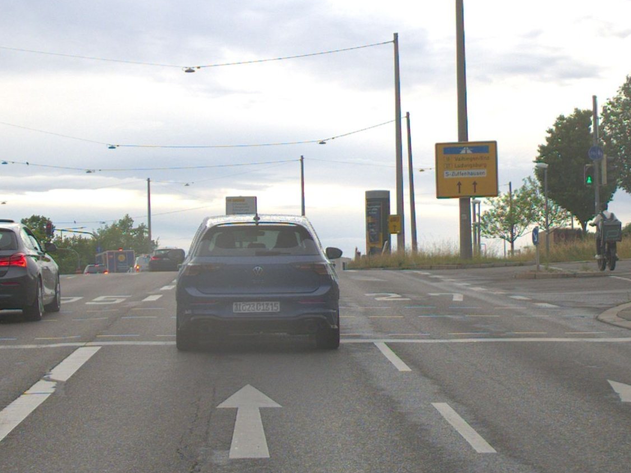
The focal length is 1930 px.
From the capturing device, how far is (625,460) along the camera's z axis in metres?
11.8

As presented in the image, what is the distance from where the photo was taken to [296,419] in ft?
45.4

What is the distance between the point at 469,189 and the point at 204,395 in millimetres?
47112

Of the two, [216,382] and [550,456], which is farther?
[216,382]

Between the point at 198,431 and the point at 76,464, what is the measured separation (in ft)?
6.01

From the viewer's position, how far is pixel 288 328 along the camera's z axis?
63.4 feet

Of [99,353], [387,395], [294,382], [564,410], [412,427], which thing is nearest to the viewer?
[412,427]

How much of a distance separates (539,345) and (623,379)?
4382 millimetres

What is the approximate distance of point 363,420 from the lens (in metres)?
14.0

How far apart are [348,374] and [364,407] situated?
3.11m

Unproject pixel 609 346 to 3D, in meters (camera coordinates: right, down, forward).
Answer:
(3.25, 1.21, 21.40)

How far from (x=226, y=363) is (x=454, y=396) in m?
4.11

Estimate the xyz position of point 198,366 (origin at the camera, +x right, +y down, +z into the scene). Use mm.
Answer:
(-1153, 1270, 18943)

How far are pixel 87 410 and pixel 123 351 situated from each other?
615 cm

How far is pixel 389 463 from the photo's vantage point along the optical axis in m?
11.5

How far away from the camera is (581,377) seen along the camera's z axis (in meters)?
17.3

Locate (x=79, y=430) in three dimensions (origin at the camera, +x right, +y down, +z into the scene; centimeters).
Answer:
(-165, 135, 1340)

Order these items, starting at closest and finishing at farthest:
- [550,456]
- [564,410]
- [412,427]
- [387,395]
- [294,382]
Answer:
1. [550,456]
2. [412,427]
3. [564,410]
4. [387,395]
5. [294,382]

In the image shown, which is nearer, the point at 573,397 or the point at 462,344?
the point at 573,397

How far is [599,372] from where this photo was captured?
17.9 metres

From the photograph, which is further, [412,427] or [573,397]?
[573,397]

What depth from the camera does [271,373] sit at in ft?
59.8

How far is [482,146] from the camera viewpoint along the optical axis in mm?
62559
